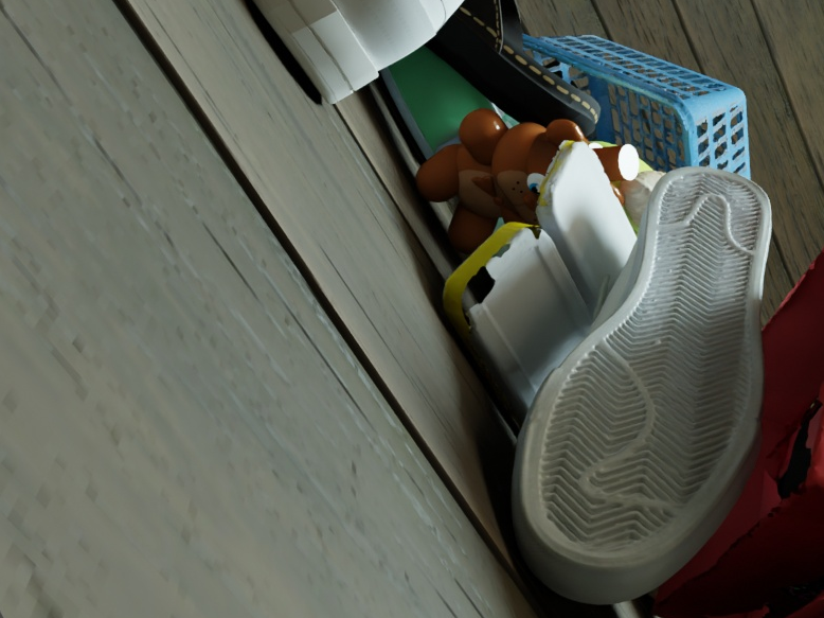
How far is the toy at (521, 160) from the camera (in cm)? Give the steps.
Opposite edges: (448, 234), (636, 150)
Real span across the view ≈ 11.8 cm
Apparent span = √((636 − 448)² + (234 − 150)²) = 206 px
Focal length ≈ 970 px
Depth = focal length × real span / apparent span = 970 × 11.8 / 206 = 55.6 cm
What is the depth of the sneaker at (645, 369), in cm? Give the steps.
Opposite edges: (769, 200), (546, 587)
Real span across the view ≈ 19.7 cm
Apparent span = √((769 − 546)² + (587 − 200)²) = 447 px
Depth = focal length × real span / apparent span = 970 × 19.7 / 447 = 42.7 cm
